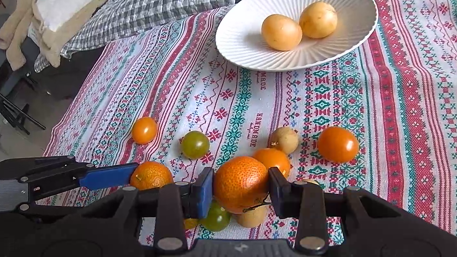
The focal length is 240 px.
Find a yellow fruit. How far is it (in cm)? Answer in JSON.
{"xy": [281, 32], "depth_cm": 26.0}
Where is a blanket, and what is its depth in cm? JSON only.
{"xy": [56, 1], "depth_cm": 87.5}
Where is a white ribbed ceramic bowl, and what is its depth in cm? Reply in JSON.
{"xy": [239, 42], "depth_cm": 30.0}
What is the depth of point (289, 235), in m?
0.17
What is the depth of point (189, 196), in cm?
10.2
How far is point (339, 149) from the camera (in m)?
0.18
